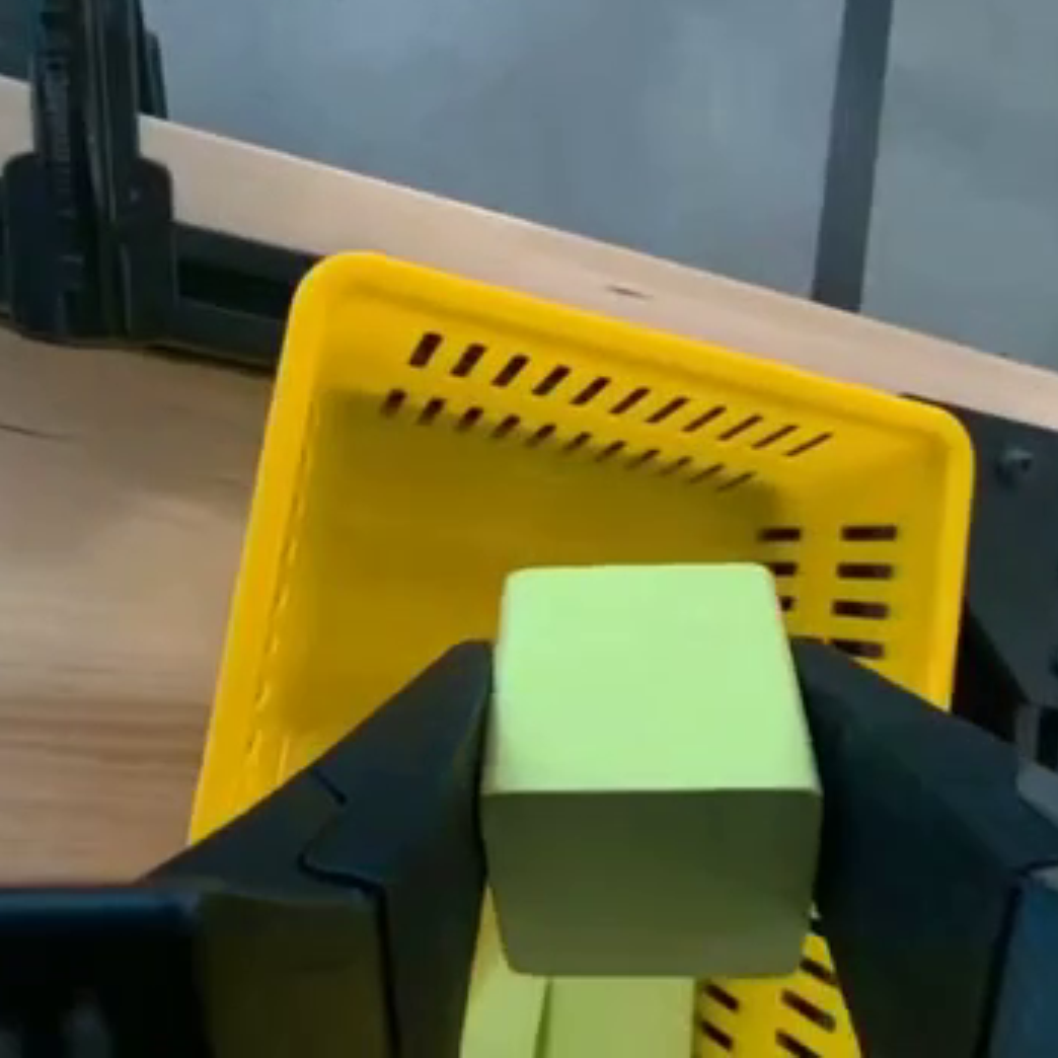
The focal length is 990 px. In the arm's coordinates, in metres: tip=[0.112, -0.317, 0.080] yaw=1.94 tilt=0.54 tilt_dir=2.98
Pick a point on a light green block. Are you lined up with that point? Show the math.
Light green block: pixel (649, 804)
Where the gripper would land: (645, 680)
Gap right in the image ≈ -0.008 m
Gap up in the image ≈ -0.009 m
Image right, in the arm's axes = (cos(yaw), sin(yaw)) = (cos(1.94), sin(1.94)) = (-0.361, 0.933)
Image up, in the arm's axes = (-sin(yaw), cos(yaw)) = (-0.933, -0.361)
Move = gap right × image right + gap up × image up = -0.008 × (-0.361, 0.933) + (-0.009) × (-0.933, -0.361) = (0.011, -0.004) m
Goal = tip + move = (0.112, -0.317) + (0.011, -0.004) = (0.123, -0.321) m
Distance to move = √(0.011² + (-0.004)²) = 0.012 m
Lined up (within 0.02 m)? 0.012 < 0.02, so yes
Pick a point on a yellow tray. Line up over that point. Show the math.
Yellow tray: pixel (509, 433)
Where the gripper would land: (645, 680)
Gap right in the image ≈ 0.005 m (measured in the arm's xy plane; from this camera angle, the point appears left of the landing spot)
Gap up in the image ≈ 0.042 m
Image right, in the arm's axes = (cos(yaw), sin(yaw)) = (cos(1.94), sin(1.94)) = (-0.361, 0.933)
Image up, in the arm's axes = (-sin(yaw), cos(yaw)) = (-0.933, -0.361)
Move = gap right × image right + gap up × image up = 0.005 × (-0.361, 0.933) + 0.042 × (-0.933, -0.361) = (-0.041, -0.010) m
Goal = tip + move = (0.112, -0.317) + (-0.041, -0.010) = (0.071, -0.327) m
Distance to move = √((-0.041)² + (-0.010)²) = 0.042 m
Lined up before moving (within 0.02 m)? 0.042 ≥ 0.02, so no
